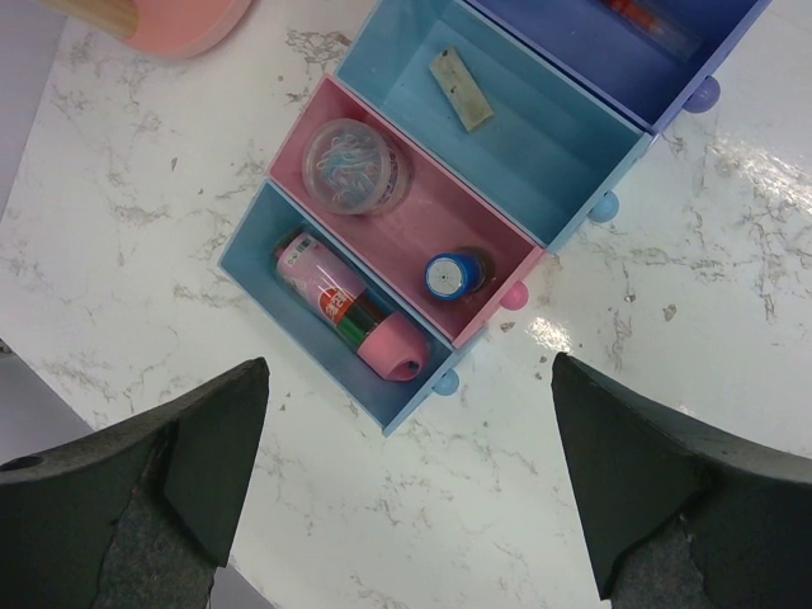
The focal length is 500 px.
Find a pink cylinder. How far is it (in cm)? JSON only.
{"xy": [349, 305], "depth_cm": 34.1}
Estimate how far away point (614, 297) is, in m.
0.33
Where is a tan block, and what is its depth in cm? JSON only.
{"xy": [459, 89], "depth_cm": 32.6}
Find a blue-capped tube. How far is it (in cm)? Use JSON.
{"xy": [454, 274], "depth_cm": 29.0}
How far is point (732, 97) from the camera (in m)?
0.29
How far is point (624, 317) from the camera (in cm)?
32.5
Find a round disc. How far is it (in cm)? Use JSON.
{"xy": [355, 166], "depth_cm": 31.7}
